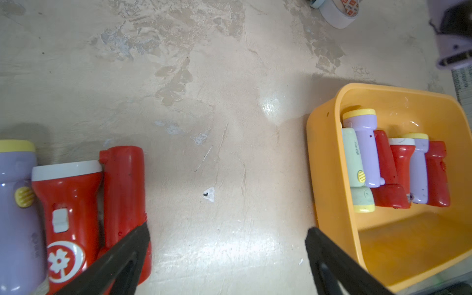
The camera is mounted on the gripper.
- Would the tray at (321, 163) mostly fit inside a crop of the image's left half?
= no
- If I tell a helper to swap the plain red flashlight at (124, 191) with the pale green flashlight at (353, 158), in which direction would they carry the plain red flashlight at (124, 191) across the image, left or right?
= right
- Dragging a cursor across the photo from the right edge to the left edge, which would it pass first, the pale green flashlight at (353, 158) or the plain red flashlight at (124, 191)?
= the pale green flashlight
- For someone standing behind the camera and looking the same way, is the tray at (321, 163) to their left or right?
= right
